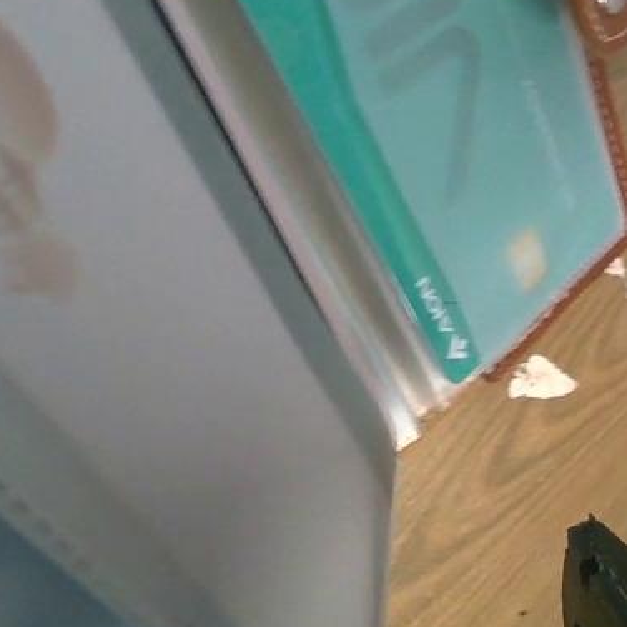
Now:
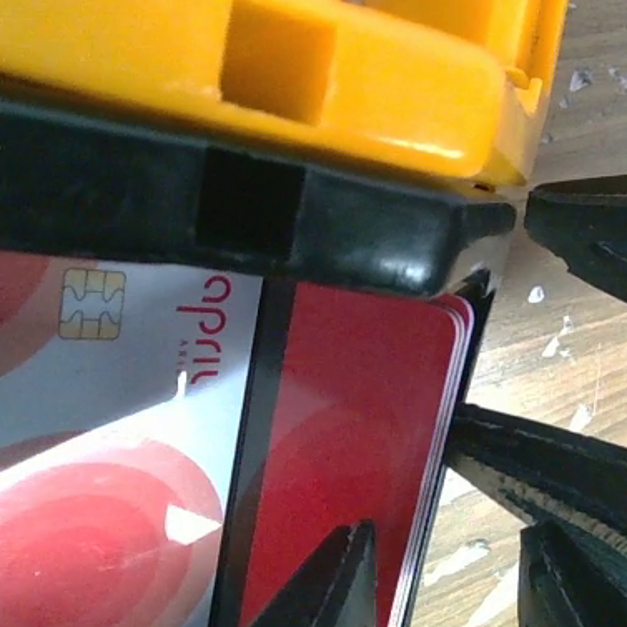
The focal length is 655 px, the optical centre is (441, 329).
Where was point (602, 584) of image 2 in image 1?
on the gripper
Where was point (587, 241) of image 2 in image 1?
moved
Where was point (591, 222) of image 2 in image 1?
moved
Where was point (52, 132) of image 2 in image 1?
moved
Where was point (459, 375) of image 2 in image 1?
moved
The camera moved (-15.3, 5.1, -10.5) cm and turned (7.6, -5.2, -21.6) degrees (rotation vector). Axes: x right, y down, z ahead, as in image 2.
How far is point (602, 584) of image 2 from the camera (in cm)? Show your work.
In image 1: it moves with the camera, so can't triangulate
Depth by eye ≈ 7.1 cm
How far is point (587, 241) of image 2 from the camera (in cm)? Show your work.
In image 1: it moved, so can't triangulate
Depth by eye ≈ 12.3 cm
